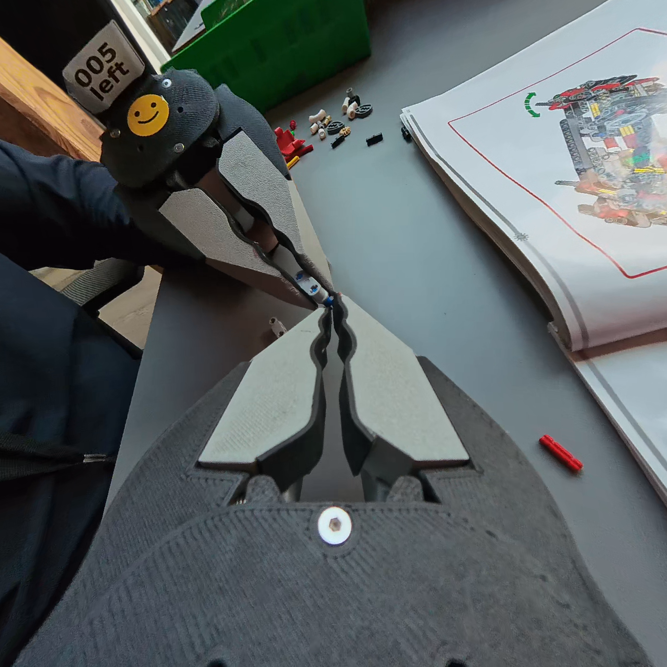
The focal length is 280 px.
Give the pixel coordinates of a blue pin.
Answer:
[327,300]

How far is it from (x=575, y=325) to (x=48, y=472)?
1.175 ft

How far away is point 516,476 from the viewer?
6.2cm

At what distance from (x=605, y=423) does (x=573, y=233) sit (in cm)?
8.8

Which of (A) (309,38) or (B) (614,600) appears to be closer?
(B) (614,600)

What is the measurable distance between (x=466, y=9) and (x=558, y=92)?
232 millimetres

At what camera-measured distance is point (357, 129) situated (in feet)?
0.989

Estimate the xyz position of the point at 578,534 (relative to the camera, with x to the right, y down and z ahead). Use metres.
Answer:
(0.093, 0.076, 0.106)

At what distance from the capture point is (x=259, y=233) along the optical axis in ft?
0.703

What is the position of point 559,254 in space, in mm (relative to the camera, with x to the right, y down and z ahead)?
(105, -37, 131)

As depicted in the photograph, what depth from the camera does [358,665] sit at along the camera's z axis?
3.6cm

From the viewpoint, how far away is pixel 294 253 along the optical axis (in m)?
0.145

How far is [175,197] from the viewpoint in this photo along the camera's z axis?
0.503 feet

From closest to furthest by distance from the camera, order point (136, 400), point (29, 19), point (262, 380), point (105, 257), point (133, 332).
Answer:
point (262, 380), point (29, 19), point (136, 400), point (105, 257), point (133, 332)

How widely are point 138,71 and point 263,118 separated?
0.074m

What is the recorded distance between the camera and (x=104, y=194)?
0.296 metres

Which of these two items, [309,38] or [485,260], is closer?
[485,260]

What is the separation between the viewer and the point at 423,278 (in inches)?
7.28
